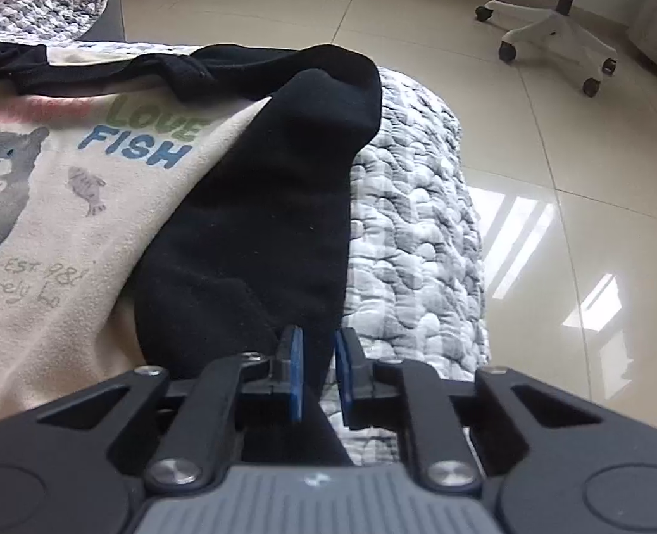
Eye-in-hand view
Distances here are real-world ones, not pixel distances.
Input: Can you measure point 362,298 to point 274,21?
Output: roughly 136.8 centimeters
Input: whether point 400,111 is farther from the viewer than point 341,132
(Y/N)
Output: Y
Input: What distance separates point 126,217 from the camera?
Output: Around 24.1 centimeters.
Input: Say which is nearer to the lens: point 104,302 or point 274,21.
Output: Point 104,302 is nearer.
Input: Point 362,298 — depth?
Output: Point 362,298 sits about 23.4 centimeters away.
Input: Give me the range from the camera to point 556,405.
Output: It's roughly 7.5 centimeters from the lens.
